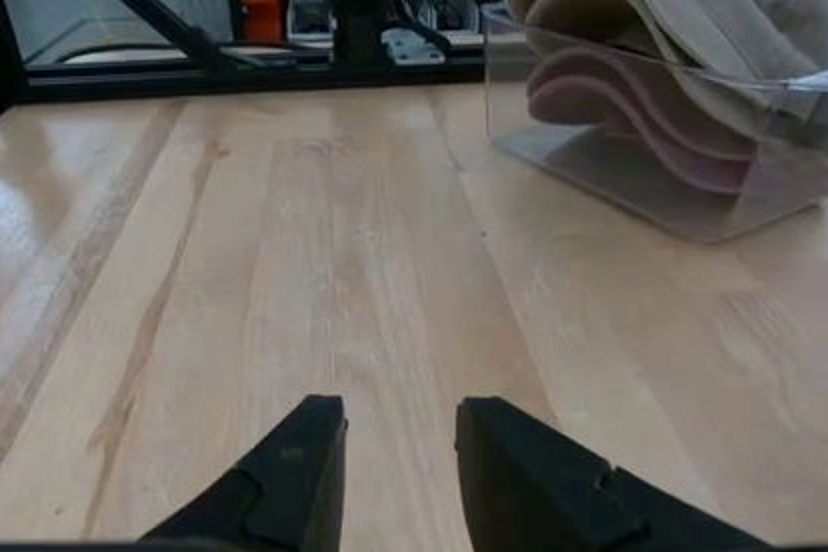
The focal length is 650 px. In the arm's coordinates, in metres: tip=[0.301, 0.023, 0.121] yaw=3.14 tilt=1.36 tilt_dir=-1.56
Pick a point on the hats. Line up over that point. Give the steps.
Hats: at (677, 37)
Going straight down, the gripper lands: below the image
Error right in the image ≈ 0.169 m
Error up in the image ≈ 0.283 m
Image right, in the arm's axes = (cos(yaw), sin(yaw)) = (cos(3.14), sin(3.14)) = (-1.000, 0.002)
Image up, in the arm's axes = (-sin(yaw), cos(yaw)) = (-0.002, -1.000)
Move = error right × image right + error up × image up = 0.169 × (-1.000, 0.002) + 0.283 × (-0.002, -1.000) = (-0.170, -0.283) m
New position = tip + move = (0.301, 0.023) + (-0.170, -0.283) = (0.131, -0.260) m
Distance to move = √((-0.170)² + (-0.283)²) = 0.330 m
Already lined up (within 0.02 m)? 0.330 ≥ 0.02, so no
